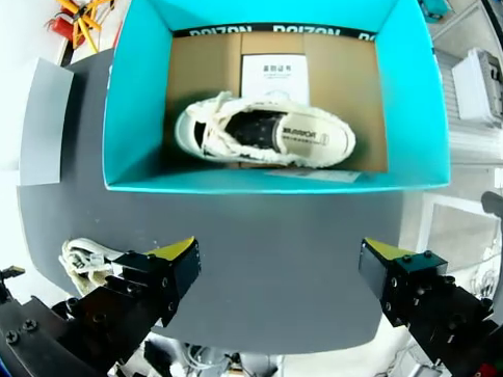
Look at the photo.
The shoe at column 267, row 130 and the shoebox at column 187, row 42: distance? Give it in cm. Digits only.
25.1

Do you know how wide the shoe at column 267, row 130 is? Give it in cm. Digits only.
8.3

What's the distance from my viewpoint to the shoebox at column 187, row 42? Give it in cm. Digits only.
33.8

what is distance of the shoe at column 267, row 130 to the camera
Give it in cm. Digits only.
28.3

